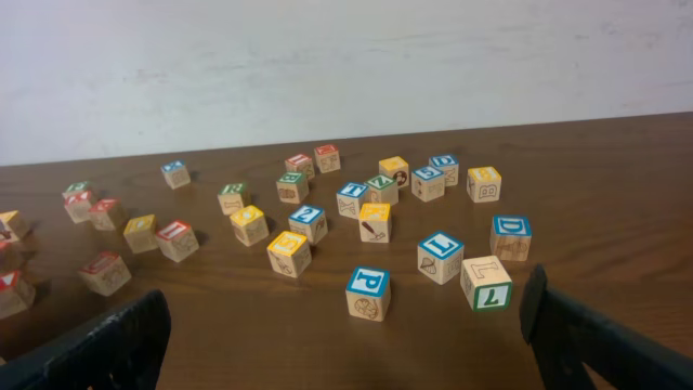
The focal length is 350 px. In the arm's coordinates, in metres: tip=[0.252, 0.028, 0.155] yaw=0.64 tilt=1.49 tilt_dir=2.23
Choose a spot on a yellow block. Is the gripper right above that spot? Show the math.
Yellow block: pixel (251, 212)
Going straight down, the gripper lands: below the picture
Gap right in the picture ~ -0.125 m
Gap up in the picture ~ 0.268 m
Picture right, in the arm's axes = (cos(yaw), sin(yaw)) = (cos(0.64), sin(0.64)) = (0.802, 0.597)
Picture up, in the arm's axes = (-sin(yaw), cos(yaw)) = (-0.597, 0.802)
Move = gap right * picture right + gap up * picture up = -0.125 * (0.802, 0.597) + 0.268 * (-0.597, 0.802) = (-0.260, 0.140) m
Target = tip + move = (0.252, 0.028) + (-0.260, 0.140) = (-0.008, 0.168) m
Length of the move = sqrt((-0.260)**2 + 0.140**2) = 0.295 m
Lined up (within 0.02 m)? 0.295 >= 0.02, so no
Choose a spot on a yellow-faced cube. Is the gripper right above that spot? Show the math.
Yellow-faced cube: pixel (289, 248)
Going straight down, the gripper lands: below the picture
Gap right in the picture ~ -0.072 m
Gap up in the picture ~ 0.201 m
Picture right, in the arm's axes = (cos(yaw), sin(yaw)) = (cos(0.64), sin(0.64)) = (0.802, 0.597)
Picture up, in the arm's axes = (-sin(yaw), cos(yaw)) = (-0.597, 0.802)
Move = gap right * picture right + gap up * picture up = -0.072 * (0.802, 0.597) + 0.201 * (-0.597, 0.802) = (-0.178, 0.118) m
Target = tip + move = (0.252, 0.028) + (-0.178, 0.118) = (0.074, 0.146) m
Length of the move = sqrt((-0.178)**2 + 0.118**2) = 0.214 m
Lined up (within 0.02 m)? 0.214 >= 0.02, so no
